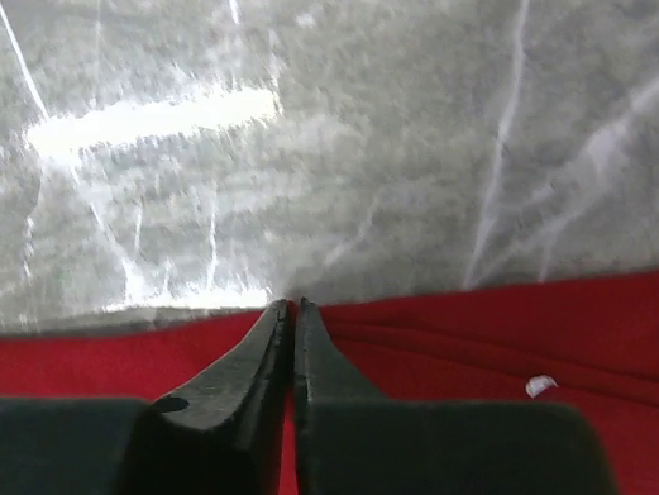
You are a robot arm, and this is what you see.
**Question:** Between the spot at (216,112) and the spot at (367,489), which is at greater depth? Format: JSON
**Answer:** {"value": "spot at (216,112)"}

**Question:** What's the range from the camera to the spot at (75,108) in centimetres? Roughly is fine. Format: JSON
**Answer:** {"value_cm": 14}

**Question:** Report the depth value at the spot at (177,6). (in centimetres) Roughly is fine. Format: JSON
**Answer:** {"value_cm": 13}

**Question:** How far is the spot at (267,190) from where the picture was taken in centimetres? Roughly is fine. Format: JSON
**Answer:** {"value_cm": 14}

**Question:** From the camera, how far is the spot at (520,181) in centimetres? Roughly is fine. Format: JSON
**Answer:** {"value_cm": 14}

